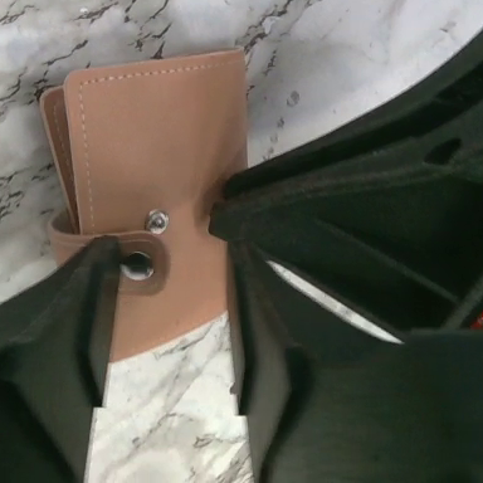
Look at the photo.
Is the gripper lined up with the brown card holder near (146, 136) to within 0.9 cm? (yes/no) No.
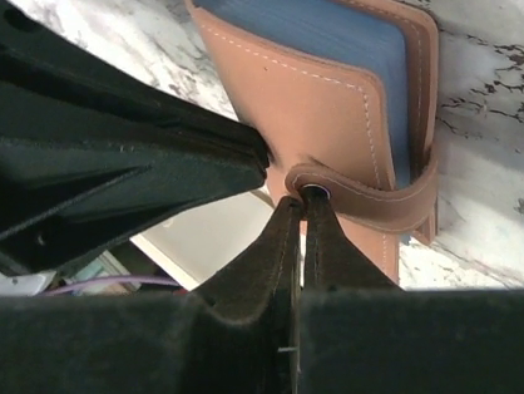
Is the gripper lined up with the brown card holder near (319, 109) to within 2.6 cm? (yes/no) No.
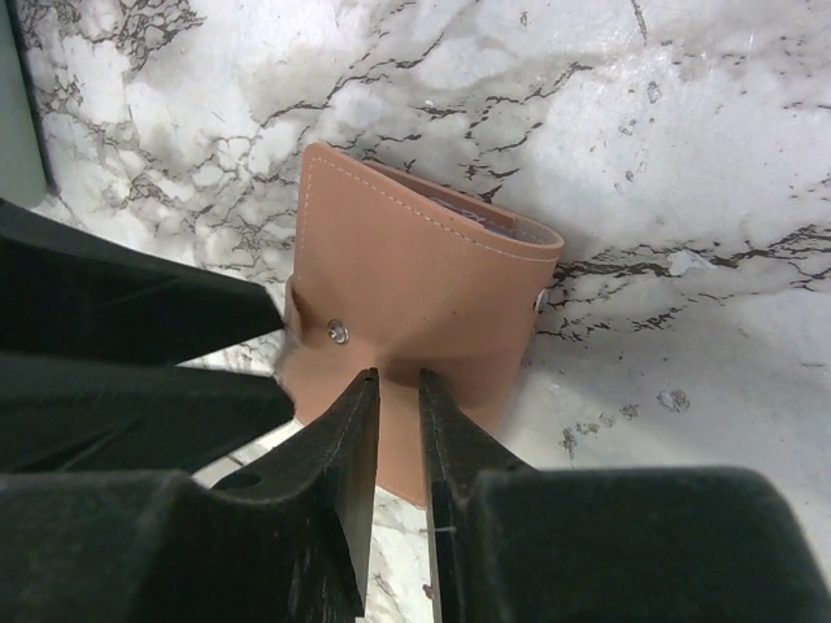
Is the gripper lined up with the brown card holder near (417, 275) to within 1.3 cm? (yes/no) No.
